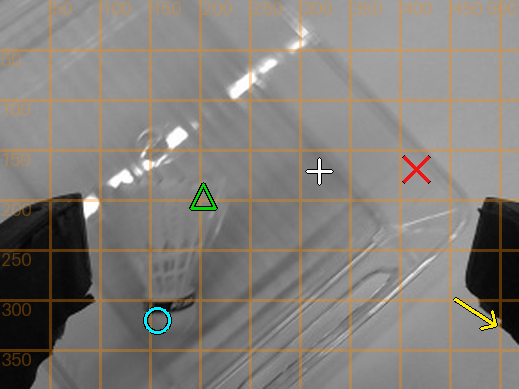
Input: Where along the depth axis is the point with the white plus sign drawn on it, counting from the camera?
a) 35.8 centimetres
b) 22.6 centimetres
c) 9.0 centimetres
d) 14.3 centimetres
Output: b
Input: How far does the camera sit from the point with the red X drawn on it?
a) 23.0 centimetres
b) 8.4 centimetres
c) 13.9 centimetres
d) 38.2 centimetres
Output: a
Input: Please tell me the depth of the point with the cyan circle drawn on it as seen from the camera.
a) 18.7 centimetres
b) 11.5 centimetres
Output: a
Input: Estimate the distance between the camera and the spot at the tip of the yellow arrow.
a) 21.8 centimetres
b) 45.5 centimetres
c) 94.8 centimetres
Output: a
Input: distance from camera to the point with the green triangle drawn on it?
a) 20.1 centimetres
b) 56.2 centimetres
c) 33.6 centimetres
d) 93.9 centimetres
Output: a
